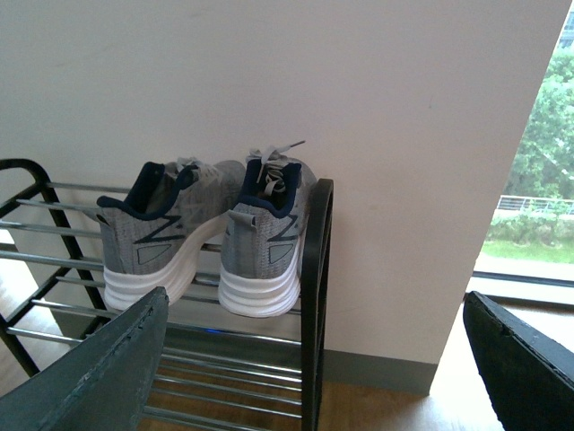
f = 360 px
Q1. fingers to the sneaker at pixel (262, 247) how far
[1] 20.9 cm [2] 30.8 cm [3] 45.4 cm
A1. 1

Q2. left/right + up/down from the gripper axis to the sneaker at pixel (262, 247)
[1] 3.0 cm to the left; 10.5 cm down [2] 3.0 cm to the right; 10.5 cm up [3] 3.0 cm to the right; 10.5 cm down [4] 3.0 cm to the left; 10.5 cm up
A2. 1

